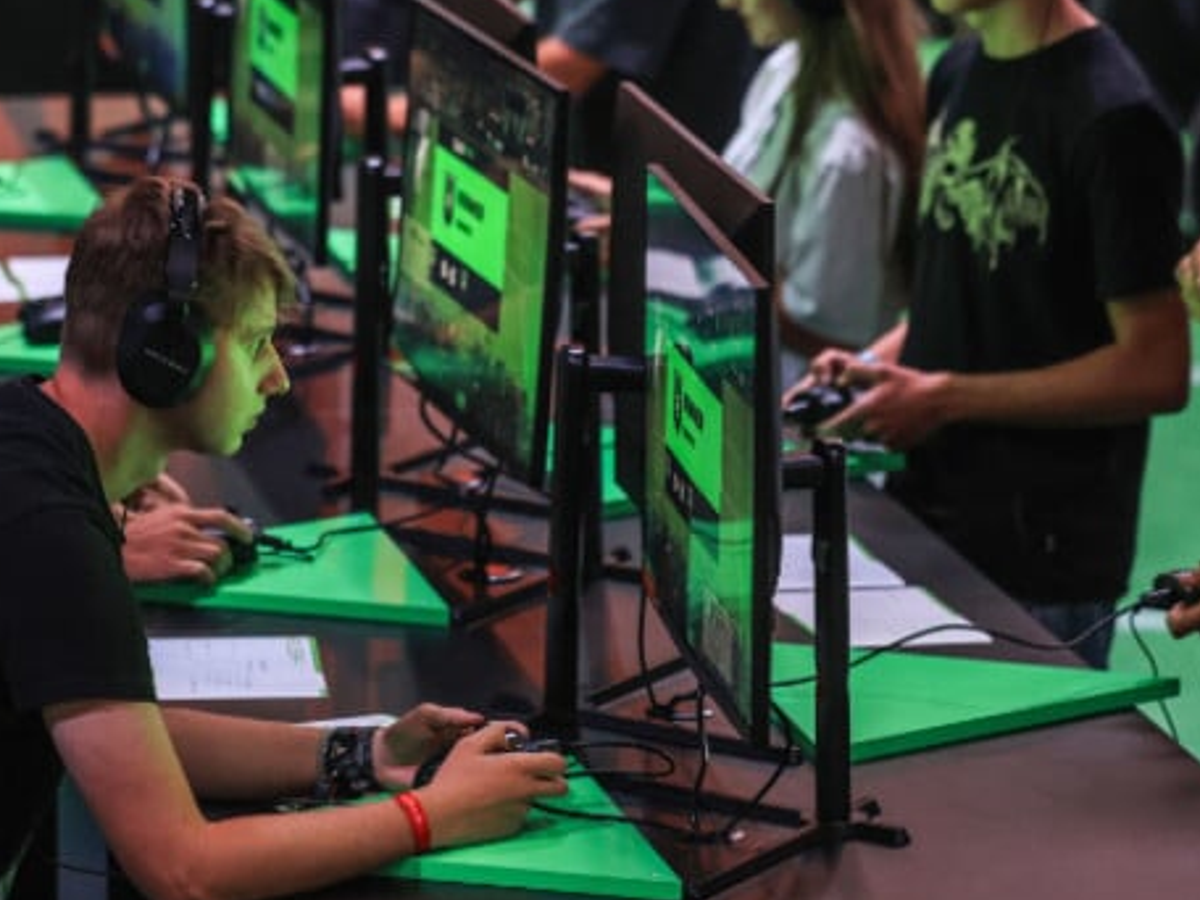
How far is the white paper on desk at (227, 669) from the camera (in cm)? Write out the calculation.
Edges: (152, 670), (322, 667)
True size ≈ 18.1 cm
Size in the image = √((322 - 152)² + (670 - 667)²) = 170 px
Focal length ≈ 6650 px
Distance = focal length × true size / size in the image = 6650 × 18.1 / 170 = 708.0 cm
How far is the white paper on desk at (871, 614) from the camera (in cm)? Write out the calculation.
Edges: (775, 596), (992, 641)
True size ≈ 24.3 cm
Size in the image = √((992 - 775)² + (641 - 596)²) = 222 px
Distance = focal length × true size / size in the image = 6650 × 24.3 / 222 = 727.9 cm
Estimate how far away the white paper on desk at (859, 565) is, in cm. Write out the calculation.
Edges: (776, 602), (903, 581)
True size ≈ 14.7 cm
Size in the image = √((903 - 776)² + (602 - 581)²) = 129 px
Distance = focal length × true size / size in the image = 6650 × 14.7 / 129 = 757.8 cm
